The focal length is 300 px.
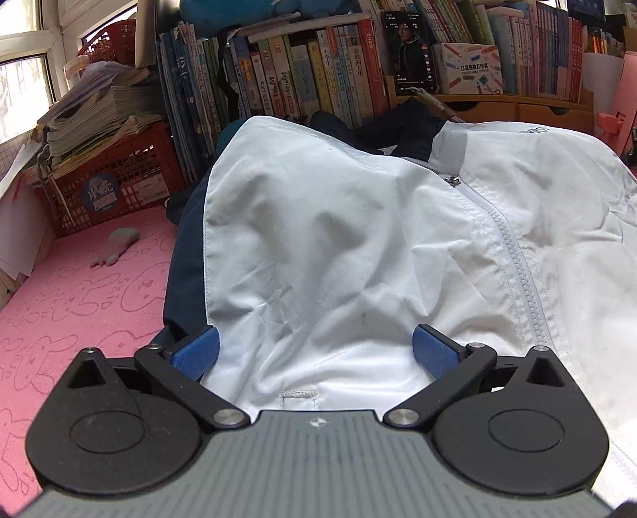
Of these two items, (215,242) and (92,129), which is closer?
(215,242)

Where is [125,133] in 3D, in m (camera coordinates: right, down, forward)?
(-0.265, -0.173, 0.323)

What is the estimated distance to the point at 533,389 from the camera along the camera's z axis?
0.058 m

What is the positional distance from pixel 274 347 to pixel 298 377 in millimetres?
19

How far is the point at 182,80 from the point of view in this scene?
369 mm

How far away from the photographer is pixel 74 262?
35.0 centimetres

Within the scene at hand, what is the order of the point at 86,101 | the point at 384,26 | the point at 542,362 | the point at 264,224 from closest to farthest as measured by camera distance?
the point at 542,362 < the point at 264,224 < the point at 86,101 < the point at 384,26

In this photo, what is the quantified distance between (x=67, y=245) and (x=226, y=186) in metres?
0.492

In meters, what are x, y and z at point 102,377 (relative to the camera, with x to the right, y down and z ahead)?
(-0.063, 0.035, 0.065)

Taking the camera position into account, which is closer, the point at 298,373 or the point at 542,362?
the point at 542,362

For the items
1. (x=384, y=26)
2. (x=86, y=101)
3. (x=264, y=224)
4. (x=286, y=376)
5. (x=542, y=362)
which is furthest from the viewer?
(x=384, y=26)

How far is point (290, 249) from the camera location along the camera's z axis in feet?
0.510

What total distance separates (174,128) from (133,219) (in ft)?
0.531

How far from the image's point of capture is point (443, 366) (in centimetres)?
10.4

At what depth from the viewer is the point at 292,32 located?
0.371 metres

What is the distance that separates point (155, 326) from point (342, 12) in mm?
521

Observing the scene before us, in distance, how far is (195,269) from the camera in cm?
14.9

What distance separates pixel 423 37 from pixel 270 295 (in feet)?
1.654

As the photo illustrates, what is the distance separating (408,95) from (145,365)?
0.503 m

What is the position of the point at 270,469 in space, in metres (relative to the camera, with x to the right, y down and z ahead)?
(-0.009, 0.039, 0.044)

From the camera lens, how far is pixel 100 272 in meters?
0.299

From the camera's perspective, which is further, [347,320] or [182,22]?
[182,22]

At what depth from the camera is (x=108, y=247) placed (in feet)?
1.103
